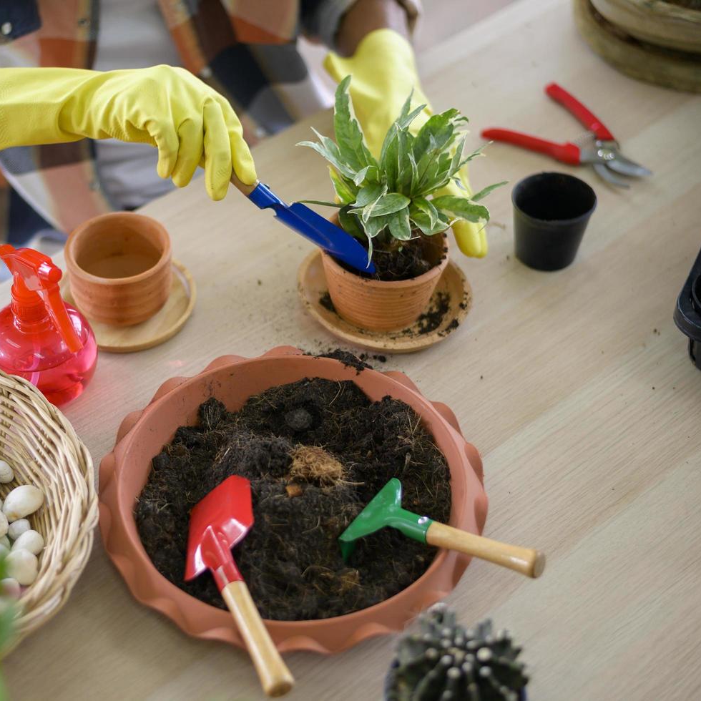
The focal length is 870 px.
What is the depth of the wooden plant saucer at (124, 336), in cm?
105.5
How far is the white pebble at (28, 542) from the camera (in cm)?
79.2
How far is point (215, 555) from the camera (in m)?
0.783
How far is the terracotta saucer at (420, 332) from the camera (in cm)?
104.8
